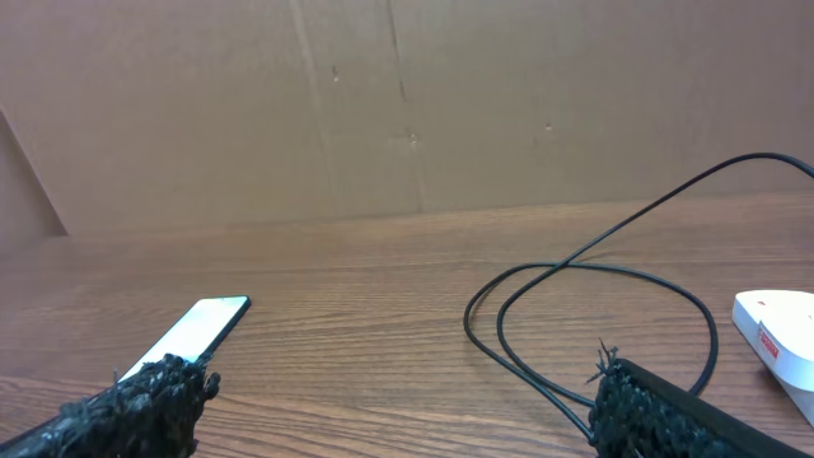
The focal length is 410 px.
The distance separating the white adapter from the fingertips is 33.1 cm.
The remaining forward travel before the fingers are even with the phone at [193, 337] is 28.0 cm.
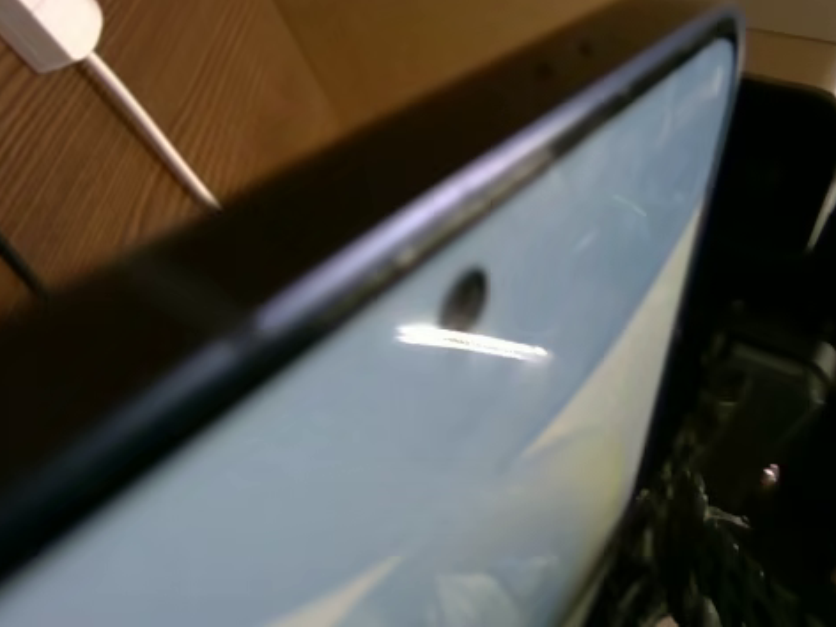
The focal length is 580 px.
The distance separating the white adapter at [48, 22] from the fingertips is 35.6 cm.
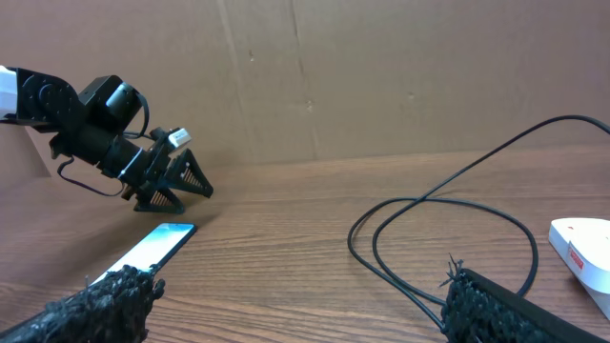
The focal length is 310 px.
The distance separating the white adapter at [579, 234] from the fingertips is 33.3 cm.
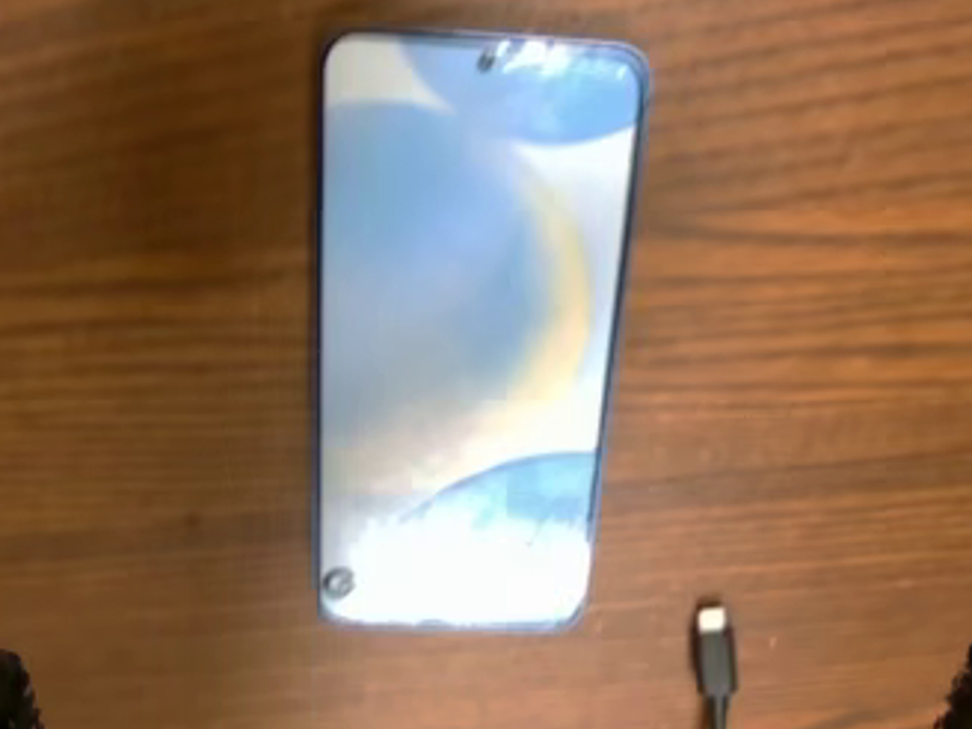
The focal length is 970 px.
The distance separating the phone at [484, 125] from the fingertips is 15.3 cm.
